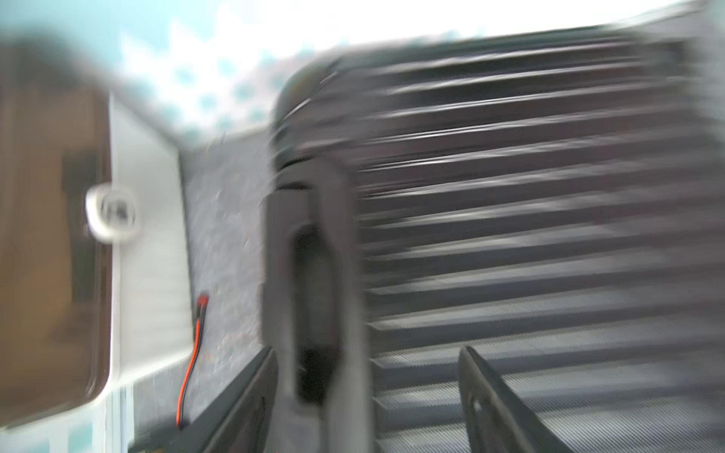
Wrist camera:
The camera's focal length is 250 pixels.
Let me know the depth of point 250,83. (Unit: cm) 40.0 cm
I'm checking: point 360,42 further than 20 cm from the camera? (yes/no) Yes
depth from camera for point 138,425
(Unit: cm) 33.3 cm
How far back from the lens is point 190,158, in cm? 42.6 cm
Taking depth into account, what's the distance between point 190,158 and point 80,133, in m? 0.170 m
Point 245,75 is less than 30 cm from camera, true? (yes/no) No
